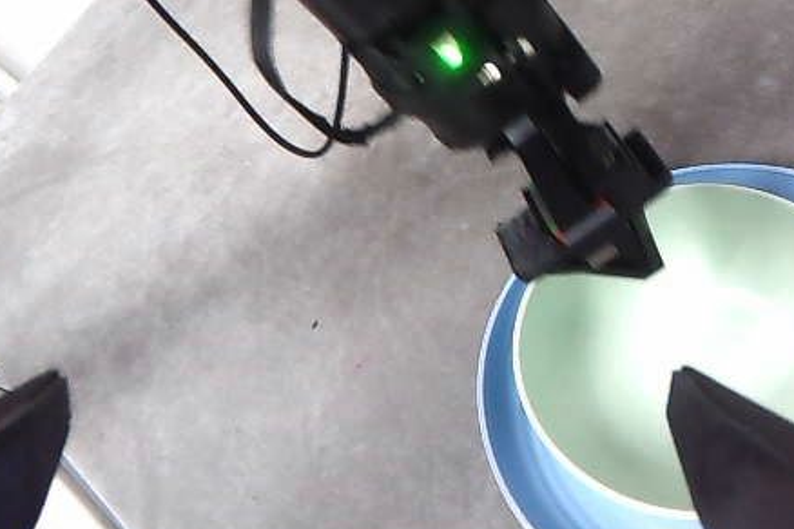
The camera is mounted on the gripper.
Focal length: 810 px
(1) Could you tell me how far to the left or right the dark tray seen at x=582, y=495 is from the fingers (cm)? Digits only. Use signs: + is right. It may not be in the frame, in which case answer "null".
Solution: null
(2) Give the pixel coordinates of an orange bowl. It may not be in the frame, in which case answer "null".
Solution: null
